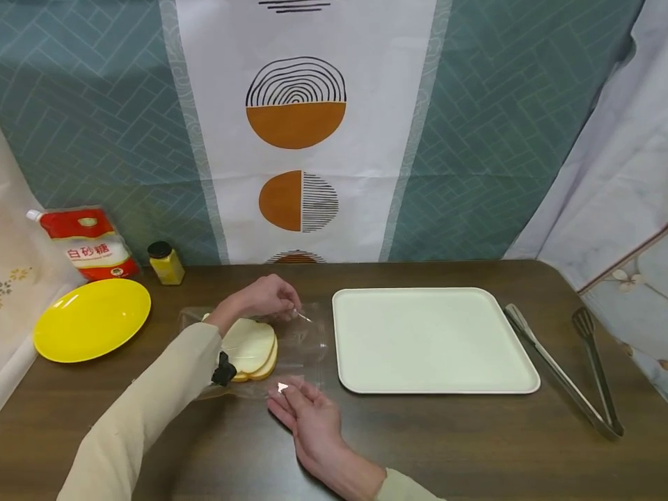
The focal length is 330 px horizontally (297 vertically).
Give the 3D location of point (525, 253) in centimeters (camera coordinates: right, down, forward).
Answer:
(40.4, 0.8, 75.4)

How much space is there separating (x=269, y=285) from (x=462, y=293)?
36.6 cm

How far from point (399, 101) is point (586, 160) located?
0.388m

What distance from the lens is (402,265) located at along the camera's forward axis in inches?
30.06

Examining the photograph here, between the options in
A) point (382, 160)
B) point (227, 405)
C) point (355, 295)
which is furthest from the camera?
point (355, 295)

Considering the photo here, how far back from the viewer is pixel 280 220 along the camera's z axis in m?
0.647

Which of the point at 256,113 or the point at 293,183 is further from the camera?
the point at 293,183

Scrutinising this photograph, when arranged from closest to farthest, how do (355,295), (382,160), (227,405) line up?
(227,405) → (382,160) → (355,295)

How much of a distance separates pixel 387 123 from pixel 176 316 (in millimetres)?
547

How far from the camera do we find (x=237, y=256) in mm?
697

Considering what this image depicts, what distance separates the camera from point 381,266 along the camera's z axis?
2.495 feet

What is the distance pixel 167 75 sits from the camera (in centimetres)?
39.9

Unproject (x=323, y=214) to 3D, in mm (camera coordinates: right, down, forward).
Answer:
(-22, -78, 646)

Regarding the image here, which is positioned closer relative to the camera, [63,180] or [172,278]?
[63,180]

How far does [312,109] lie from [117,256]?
48.3 centimetres

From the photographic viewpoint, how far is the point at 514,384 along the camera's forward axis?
532mm

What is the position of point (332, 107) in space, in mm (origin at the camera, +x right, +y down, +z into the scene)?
(-4, -244, 509)

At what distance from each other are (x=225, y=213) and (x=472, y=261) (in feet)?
1.790

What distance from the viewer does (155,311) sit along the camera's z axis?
613 millimetres

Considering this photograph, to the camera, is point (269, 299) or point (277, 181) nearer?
point (269, 299)

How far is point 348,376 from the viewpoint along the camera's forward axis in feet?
1.717

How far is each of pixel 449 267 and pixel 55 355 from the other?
2.603 ft

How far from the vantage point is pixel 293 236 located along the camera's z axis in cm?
68.0
